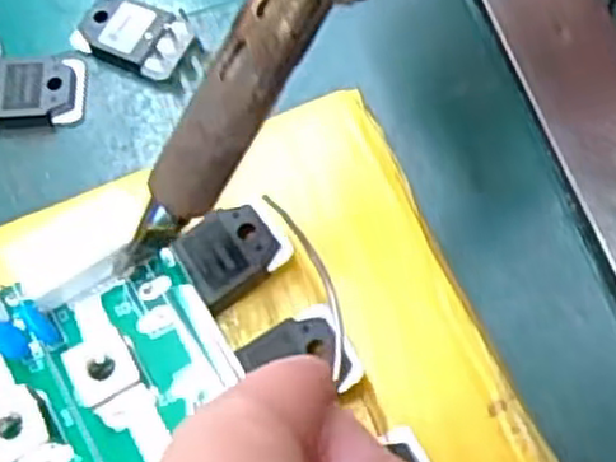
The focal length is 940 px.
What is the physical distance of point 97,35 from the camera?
0.707ft

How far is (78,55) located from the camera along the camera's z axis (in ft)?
0.707

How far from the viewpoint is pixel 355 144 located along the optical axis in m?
0.180

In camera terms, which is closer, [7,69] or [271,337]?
[271,337]

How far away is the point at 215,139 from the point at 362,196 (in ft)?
0.138

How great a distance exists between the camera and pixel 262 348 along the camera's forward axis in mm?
164

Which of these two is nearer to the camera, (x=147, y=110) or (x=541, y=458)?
(x=541, y=458)

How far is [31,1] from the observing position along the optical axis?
0.745 feet

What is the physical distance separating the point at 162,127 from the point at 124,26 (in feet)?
0.085

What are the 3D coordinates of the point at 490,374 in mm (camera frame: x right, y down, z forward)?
(32, 25, 164)

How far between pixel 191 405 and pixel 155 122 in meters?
0.075

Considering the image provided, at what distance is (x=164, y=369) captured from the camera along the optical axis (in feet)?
0.528

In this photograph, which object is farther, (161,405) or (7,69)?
(7,69)

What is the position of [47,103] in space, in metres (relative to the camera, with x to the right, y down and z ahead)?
(-0.056, -0.028, 0.207)

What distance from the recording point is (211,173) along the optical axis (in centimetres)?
14.9

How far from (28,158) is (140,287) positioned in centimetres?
5.7

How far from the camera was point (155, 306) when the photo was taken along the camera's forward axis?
0.166 meters

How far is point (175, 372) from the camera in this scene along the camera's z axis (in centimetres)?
16.1

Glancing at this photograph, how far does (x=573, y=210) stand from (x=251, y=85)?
0.265 feet

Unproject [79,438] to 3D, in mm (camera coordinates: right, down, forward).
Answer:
(-38, 34, 158)
